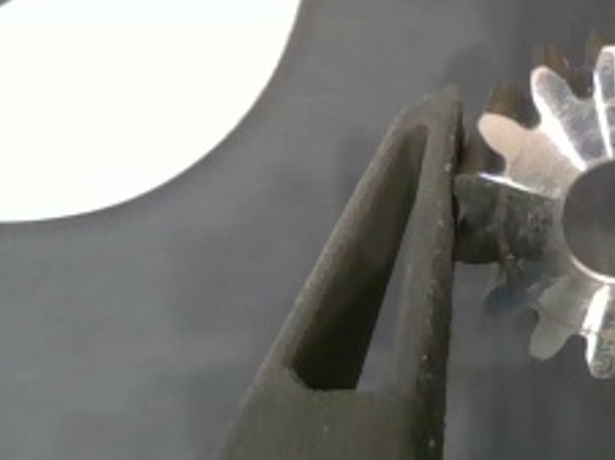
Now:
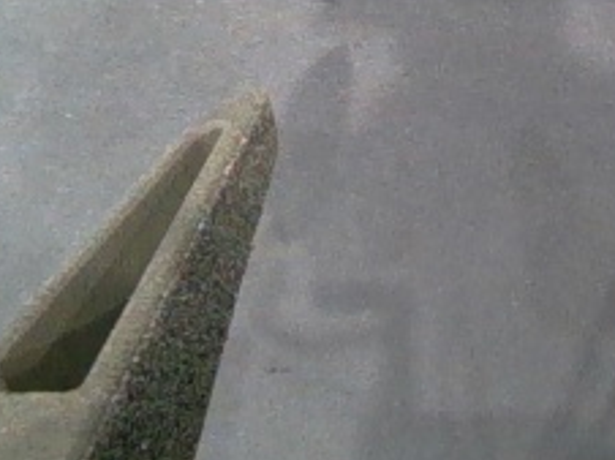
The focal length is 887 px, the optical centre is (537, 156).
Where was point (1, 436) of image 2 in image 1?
on the gripper
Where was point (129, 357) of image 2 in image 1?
on the gripper
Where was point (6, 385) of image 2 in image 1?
on the gripper
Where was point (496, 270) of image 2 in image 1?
out of view
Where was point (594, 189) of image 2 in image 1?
out of view
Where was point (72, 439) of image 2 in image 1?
on the gripper
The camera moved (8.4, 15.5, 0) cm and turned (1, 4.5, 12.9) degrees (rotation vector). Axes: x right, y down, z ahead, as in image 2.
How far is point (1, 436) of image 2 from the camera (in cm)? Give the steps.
In image 1: it moves with the camera, so can't triangulate
Estimated depth ≈ 7.2 cm
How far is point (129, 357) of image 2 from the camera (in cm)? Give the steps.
In image 1: it moves with the camera, so can't triangulate
Estimated depth ≈ 7.9 cm
